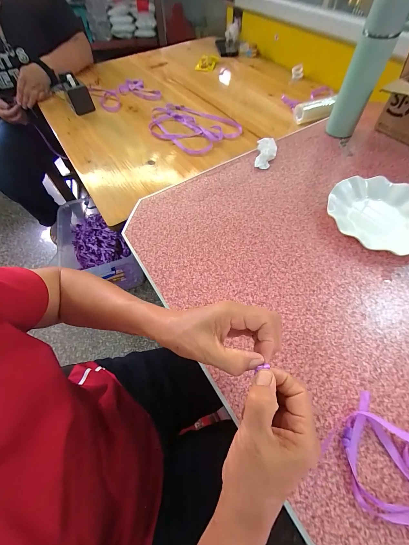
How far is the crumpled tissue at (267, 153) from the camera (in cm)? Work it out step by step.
Endpoints: (268, 137), (263, 170)
Real size ≈ 7.7 cm
Size in the image = √((268 − 263)² + (170 − 137)²) = 33 px
Focal length ≈ 240 px
Distance = focal length × real size ÷ size in the image = 240 × 7.7 ÷ 33 = 56.0 cm
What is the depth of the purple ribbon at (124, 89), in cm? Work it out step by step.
Endpoints: (99, 101), (160, 91)
Real size ≈ 21.8 cm
Size in the image = √((160 − 99)² + (101 − 91)²) = 62 px
Distance = focal length × real size ÷ size in the image = 240 × 21.8 ÷ 62 = 84.4 cm
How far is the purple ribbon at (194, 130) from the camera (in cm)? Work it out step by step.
Endpoints: (152, 110), (240, 135)
Real size ≈ 27.5 cm
Size in the image = √((240 − 152)² + (135 − 110)²) = 91 px
Distance = focal length × real size ÷ size in the image = 240 × 27.5 ÷ 91 = 72.5 cm
